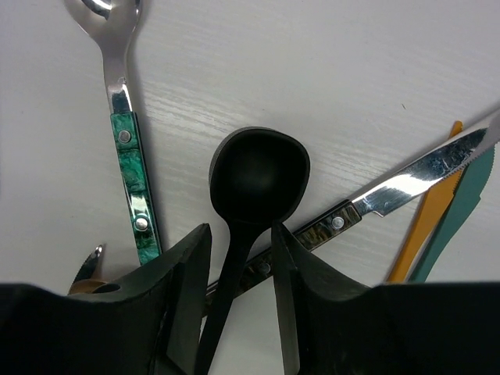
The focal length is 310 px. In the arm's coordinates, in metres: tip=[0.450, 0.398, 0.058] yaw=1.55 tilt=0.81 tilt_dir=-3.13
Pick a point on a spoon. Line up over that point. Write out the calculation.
Spoon: pixel (259, 176)
Spot straight below the gripper: (240, 229)
Gap right in the image: about 0.009 m
Gap up in the image: about 0.026 m
Image right, in the arm's axes = (cos(yaw), sin(yaw)) = (cos(1.55), sin(1.55)) = (0.021, 1.000)
Image up, in the arm's axes = (-sin(yaw), cos(yaw)) = (-1.000, 0.021)
Move = gap right * image right + gap up * image up = 0.009 * (0.021, 1.000) + 0.026 * (-1.000, 0.021) = (-0.026, 0.010) m
Target = tip + move = (0.450, 0.398) + (-0.026, 0.010) = (0.424, 0.408) m
Distance to move = sqrt((-0.026)^2 + 0.010^2) = 0.028 m
Lined up to begin with (within 0.02 m)? 0.028 >= 0.02, so no
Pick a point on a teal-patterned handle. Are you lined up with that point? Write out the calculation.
Teal-patterned handle: pixel (123, 123)
Spot straight below the gripper: (240, 229)
Gap right in the image: about -0.059 m
Gap up in the image: about 0.054 m
Image right, in the arm's axes = (cos(yaw), sin(yaw)) = (cos(1.55), sin(1.55)) = (0.021, 1.000)
Image up, in the arm's axes = (-sin(yaw), cos(yaw)) = (-1.000, 0.021)
Move = gap right * image right + gap up * image up = -0.059 * (0.021, 1.000) + 0.054 * (-1.000, 0.021) = (-0.055, -0.058) m
Target = tip + move = (0.450, 0.398) + (-0.055, -0.058) = (0.395, 0.340) m
Distance to move = sqrt((-0.055)^2 + (-0.058)^2) = 0.080 m
Lined up (within 0.02 m)? 0.080 >= 0.02, so no
